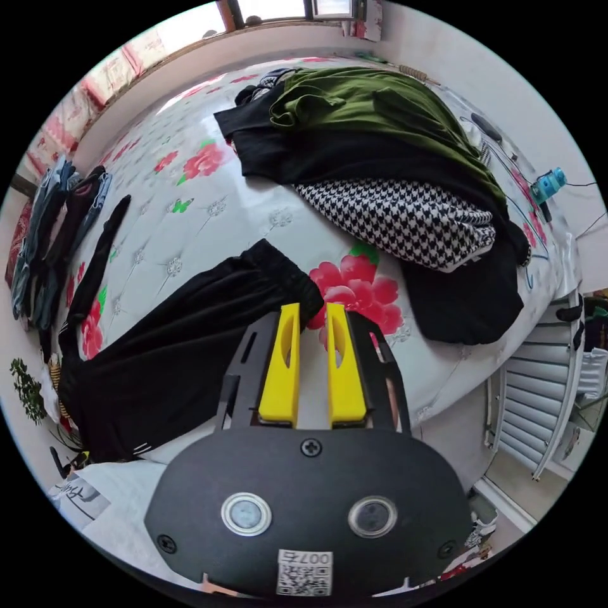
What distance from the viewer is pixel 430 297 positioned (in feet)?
0.59

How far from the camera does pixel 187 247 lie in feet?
0.73

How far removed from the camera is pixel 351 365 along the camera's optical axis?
0.08 metres

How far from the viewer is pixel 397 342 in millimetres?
194

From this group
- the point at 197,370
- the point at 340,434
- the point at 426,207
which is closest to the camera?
the point at 340,434

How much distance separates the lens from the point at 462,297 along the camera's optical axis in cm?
16.0

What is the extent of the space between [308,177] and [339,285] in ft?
0.50

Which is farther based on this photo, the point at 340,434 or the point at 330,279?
the point at 330,279

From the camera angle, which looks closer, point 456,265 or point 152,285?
point 456,265

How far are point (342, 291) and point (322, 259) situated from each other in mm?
46

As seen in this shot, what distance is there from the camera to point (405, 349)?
19.2 cm

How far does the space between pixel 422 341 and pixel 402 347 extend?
0.03 m

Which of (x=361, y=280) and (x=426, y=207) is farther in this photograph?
(x=361, y=280)

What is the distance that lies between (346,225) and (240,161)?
21.5 cm

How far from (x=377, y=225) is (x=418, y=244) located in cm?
4.7

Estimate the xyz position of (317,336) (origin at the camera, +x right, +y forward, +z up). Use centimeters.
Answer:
(1.4, 20.1, -3.1)

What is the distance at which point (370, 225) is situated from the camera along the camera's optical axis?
0.562ft

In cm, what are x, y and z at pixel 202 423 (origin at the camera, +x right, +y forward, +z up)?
(-14.5, 19.7, -16.1)

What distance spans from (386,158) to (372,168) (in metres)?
0.02

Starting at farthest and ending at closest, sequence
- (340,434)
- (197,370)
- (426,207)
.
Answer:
(197,370)
(426,207)
(340,434)

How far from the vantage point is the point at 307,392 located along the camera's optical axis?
7.63 inches

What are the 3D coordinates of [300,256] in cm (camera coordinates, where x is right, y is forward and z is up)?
(-0.6, 21.1, 6.4)

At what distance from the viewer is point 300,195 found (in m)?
0.22
